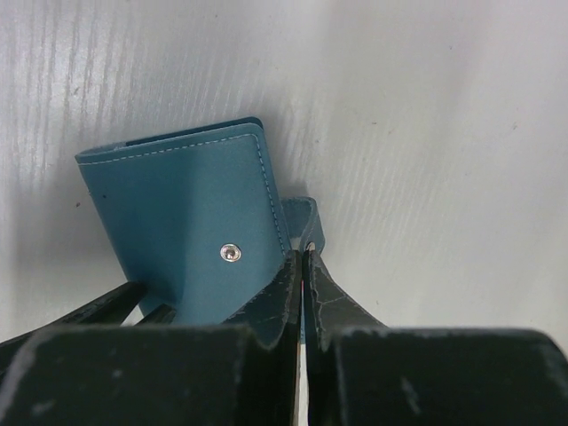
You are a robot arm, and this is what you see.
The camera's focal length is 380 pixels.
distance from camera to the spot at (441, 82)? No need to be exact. 18 cm
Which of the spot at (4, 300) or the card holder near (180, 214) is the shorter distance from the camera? the card holder near (180, 214)
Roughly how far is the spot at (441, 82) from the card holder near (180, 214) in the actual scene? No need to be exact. 13 cm
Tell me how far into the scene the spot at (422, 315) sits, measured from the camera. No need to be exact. 22 cm
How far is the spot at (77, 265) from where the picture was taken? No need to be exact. 18 cm
